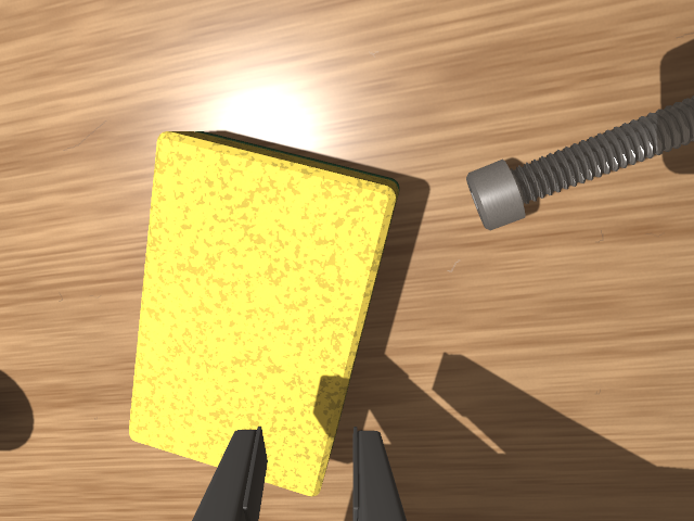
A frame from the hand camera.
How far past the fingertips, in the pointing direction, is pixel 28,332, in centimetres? around 6.8 centimetres
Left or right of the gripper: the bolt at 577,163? right
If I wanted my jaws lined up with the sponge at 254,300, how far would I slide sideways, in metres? left by 0.019 metres
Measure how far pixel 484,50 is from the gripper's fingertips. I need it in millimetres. around 121 millimetres
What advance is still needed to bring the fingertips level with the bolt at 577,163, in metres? around 0.051 metres
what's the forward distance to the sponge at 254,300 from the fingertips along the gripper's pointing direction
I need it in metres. around 0.040 metres
